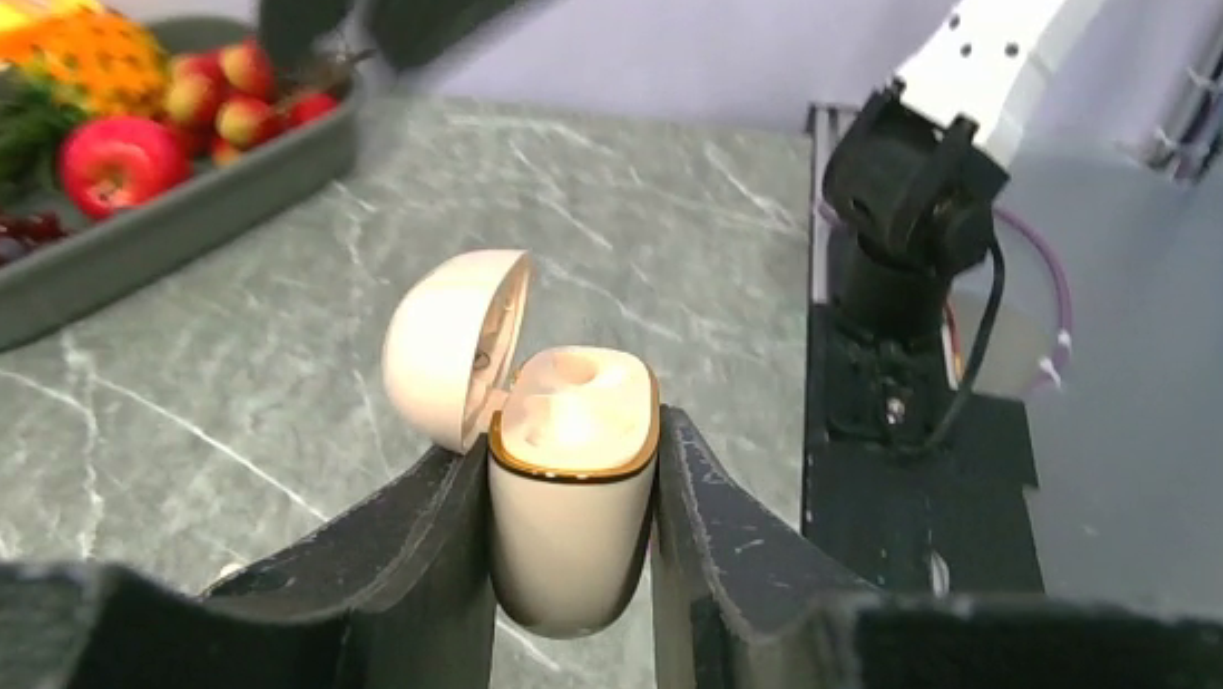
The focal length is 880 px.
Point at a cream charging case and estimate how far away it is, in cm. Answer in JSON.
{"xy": [569, 422], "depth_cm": 11.7}
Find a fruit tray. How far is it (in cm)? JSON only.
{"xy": [50, 288], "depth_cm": 50.6}
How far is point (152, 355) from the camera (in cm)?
52.3
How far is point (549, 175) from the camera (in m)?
0.685
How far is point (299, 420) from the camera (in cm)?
48.8
